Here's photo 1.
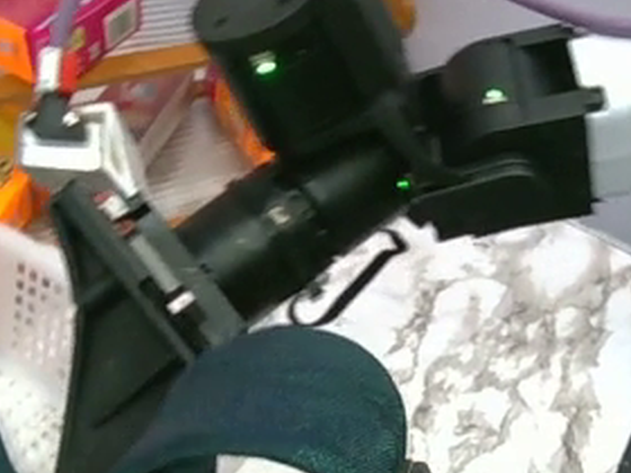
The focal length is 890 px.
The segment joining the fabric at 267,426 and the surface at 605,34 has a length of 0.304 meters.
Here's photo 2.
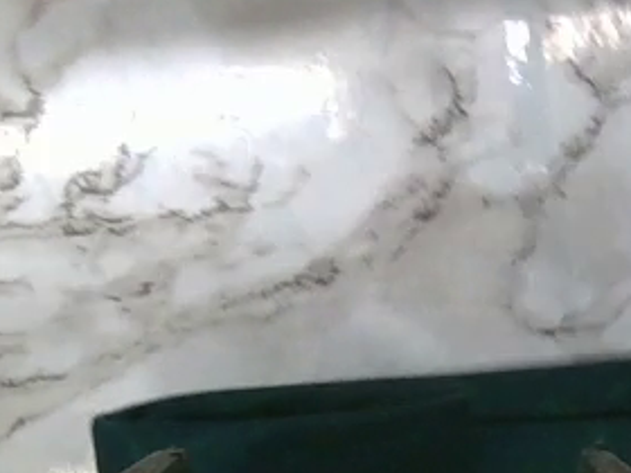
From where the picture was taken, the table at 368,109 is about 0.223 meters away.
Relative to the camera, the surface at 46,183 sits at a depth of 0.231 meters.
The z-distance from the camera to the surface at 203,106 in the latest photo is 0.226 meters.
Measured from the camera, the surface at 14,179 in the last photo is 0.231 meters away.
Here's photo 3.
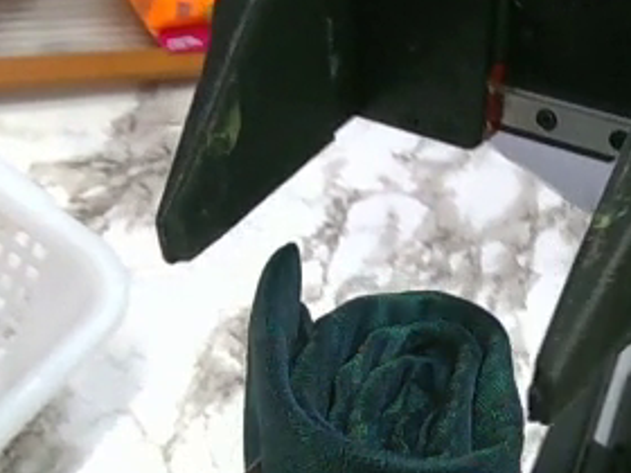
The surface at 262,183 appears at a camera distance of 0.221 meters.
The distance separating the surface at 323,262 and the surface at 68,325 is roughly 0.230 meters.
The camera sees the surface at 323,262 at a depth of 0.616 meters.
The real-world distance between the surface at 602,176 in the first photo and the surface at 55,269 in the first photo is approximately 0.374 meters.
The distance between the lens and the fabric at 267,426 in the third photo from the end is 0.128 meters.
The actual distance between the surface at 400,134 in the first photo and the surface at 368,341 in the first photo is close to 0.382 meters.
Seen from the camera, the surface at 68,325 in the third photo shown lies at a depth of 0.422 meters.
